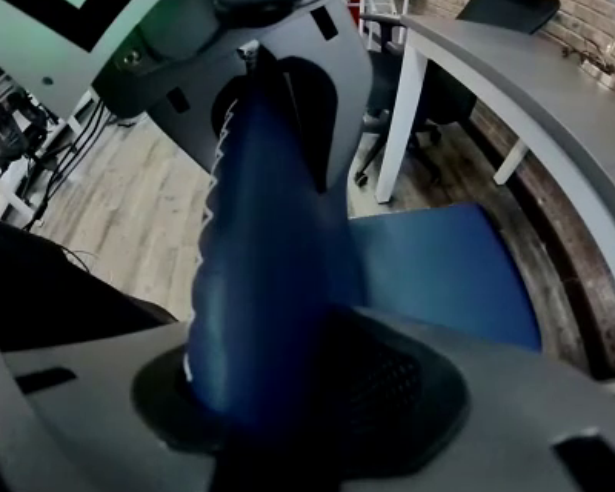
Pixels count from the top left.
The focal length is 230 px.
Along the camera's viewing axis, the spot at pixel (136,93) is 6.4 centimetres out.
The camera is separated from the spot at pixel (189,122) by 8.4 centimetres.
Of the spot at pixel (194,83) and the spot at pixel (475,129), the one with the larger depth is the spot at pixel (475,129).
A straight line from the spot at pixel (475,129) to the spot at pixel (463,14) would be 68.0 centimetres long.
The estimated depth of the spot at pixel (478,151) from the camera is 110.3 centimetres.
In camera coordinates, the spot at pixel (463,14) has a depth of 59.9 centimetres.
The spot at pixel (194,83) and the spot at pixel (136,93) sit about 2.4 centimetres from each other.
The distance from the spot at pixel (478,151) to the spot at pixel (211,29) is 154.7 centimetres.
